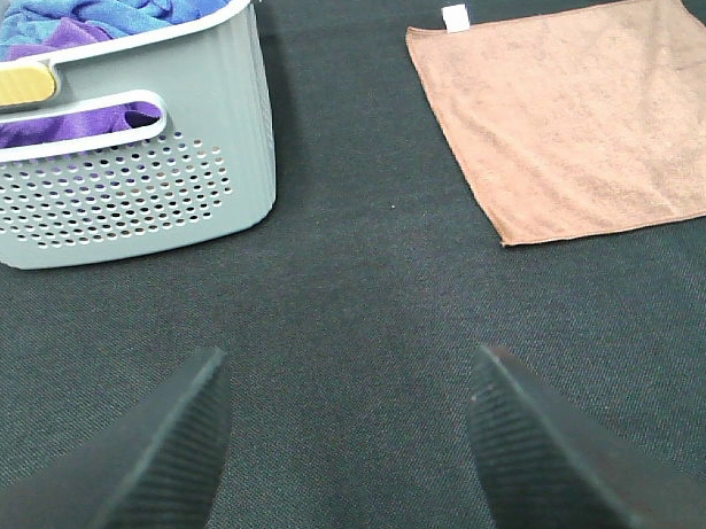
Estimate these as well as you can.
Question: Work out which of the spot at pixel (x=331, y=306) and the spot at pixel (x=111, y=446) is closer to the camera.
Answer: The spot at pixel (x=111, y=446).

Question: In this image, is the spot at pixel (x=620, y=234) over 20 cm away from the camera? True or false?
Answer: True.

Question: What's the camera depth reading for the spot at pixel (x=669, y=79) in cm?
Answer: About 57.1 cm.

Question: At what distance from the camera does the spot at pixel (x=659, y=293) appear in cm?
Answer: About 41.8 cm.

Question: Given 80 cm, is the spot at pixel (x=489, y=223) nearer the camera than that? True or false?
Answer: True.

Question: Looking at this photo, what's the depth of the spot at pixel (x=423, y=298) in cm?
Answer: About 41.9 cm.

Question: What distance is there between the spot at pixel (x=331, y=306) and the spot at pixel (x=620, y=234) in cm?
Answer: About 23.7 cm.

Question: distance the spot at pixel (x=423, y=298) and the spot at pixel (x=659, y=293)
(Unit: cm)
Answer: About 17.1 cm.

